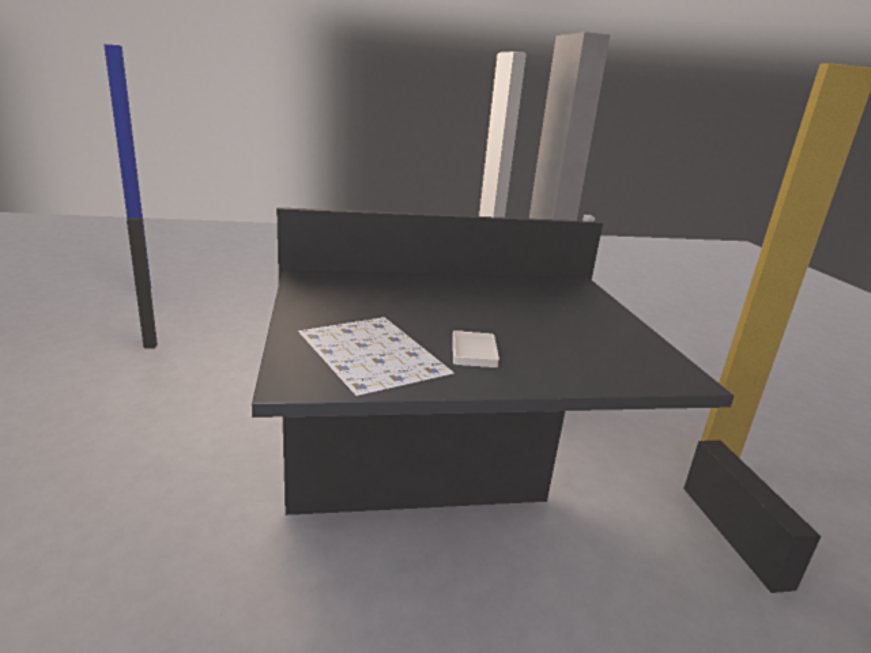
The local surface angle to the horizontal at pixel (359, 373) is 0 degrees.
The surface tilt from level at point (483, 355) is 6 degrees.
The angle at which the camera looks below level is 23 degrees.
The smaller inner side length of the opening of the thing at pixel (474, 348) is 8.4 cm.
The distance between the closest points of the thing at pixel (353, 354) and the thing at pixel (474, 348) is 2.3 cm.
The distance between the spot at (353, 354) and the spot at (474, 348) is 25.7 cm.
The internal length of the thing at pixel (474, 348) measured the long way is 12.2 cm.
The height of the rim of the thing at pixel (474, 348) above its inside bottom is 1.3 cm.
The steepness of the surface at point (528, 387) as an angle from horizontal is 0 degrees.
